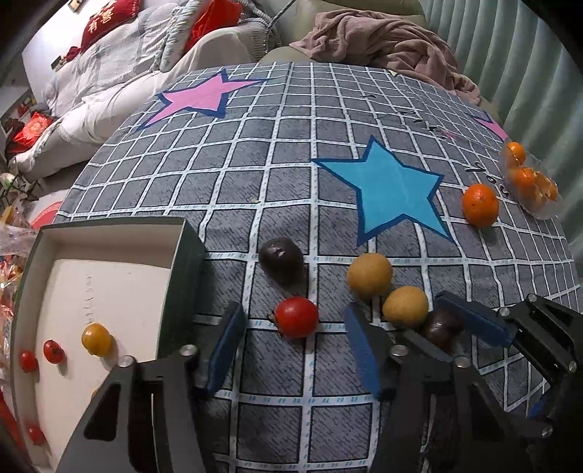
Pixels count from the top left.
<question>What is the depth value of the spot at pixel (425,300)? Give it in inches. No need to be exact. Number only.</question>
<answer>4</answer>
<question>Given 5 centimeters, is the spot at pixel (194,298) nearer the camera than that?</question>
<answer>No</answer>
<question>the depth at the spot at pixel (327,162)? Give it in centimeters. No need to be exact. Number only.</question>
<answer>19</answer>
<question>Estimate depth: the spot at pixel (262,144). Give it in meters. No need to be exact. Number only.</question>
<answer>0.20</answer>
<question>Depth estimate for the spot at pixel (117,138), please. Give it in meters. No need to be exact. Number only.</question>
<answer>0.23</answer>
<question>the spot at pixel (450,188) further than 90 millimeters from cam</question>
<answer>Yes</answer>
